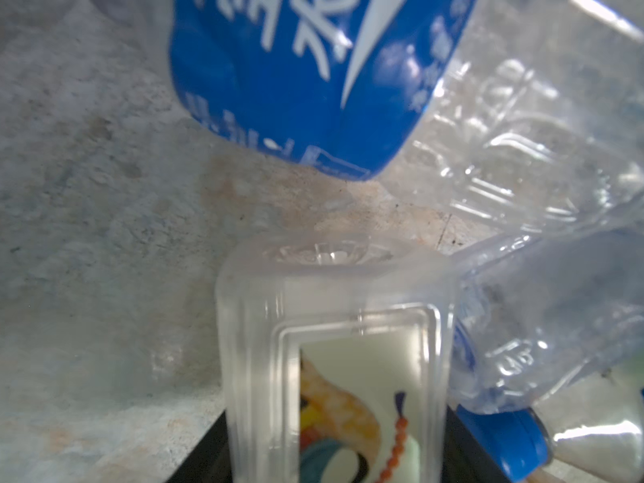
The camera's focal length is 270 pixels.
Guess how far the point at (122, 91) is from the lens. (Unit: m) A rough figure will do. 0.09
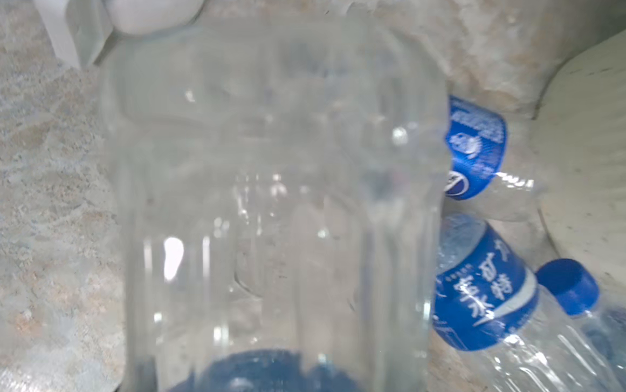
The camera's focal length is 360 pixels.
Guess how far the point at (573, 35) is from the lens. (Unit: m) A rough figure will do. 0.34
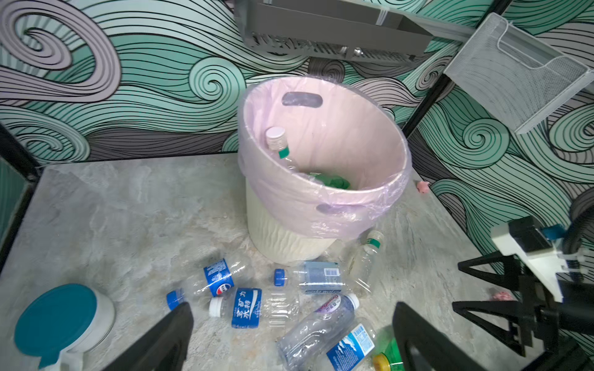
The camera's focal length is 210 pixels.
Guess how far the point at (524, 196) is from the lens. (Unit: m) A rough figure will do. 0.59
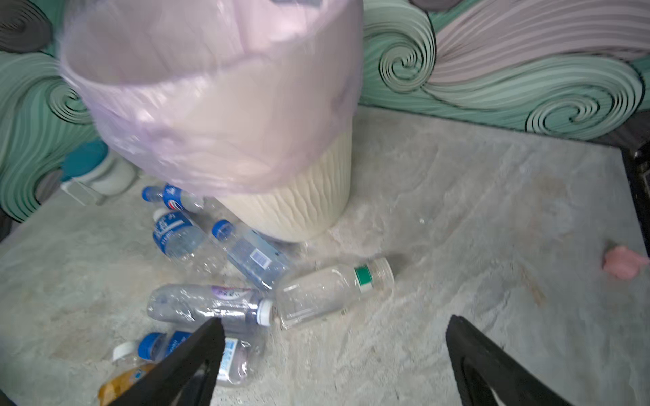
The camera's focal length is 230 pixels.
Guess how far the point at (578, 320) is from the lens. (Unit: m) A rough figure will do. 0.31
